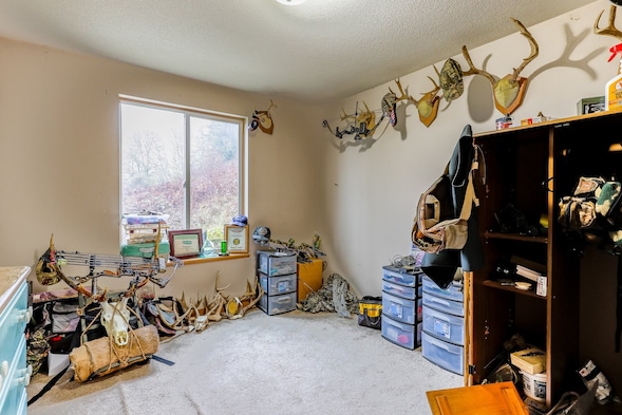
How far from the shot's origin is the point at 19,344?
1.22 metres

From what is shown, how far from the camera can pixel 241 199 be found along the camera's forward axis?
3.76 meters

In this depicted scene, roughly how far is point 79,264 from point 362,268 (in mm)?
2863

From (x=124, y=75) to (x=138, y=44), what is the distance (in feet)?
1.91

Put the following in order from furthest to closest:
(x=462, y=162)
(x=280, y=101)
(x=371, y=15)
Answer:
(x=280, y=101) → (x=371, y=15) → (x=462, y=162)

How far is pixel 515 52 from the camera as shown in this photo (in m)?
2.26

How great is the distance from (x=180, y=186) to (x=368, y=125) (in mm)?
2239

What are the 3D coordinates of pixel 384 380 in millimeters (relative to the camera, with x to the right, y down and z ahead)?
(532, 1243, 2152)

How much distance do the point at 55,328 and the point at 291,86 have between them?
310 cm

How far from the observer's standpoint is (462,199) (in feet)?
5.37

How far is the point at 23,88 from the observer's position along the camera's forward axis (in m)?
2.46

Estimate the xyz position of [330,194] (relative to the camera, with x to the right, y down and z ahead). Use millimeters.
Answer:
(262, -174, 4088)

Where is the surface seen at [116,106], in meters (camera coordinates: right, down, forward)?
(-1.85, -0.97, 2.86)

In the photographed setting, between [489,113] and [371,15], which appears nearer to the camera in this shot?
[371,15]

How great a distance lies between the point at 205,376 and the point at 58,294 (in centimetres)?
151

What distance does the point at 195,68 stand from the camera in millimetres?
2906

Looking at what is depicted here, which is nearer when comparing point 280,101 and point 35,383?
point 35,383

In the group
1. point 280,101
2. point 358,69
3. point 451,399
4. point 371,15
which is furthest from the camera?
point 280,101

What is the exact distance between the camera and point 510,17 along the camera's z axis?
205 centimetres

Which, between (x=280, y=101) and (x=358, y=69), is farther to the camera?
(x=280, y=101)

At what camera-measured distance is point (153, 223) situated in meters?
2.92

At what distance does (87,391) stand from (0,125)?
2.15m

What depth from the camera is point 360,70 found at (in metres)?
2.93
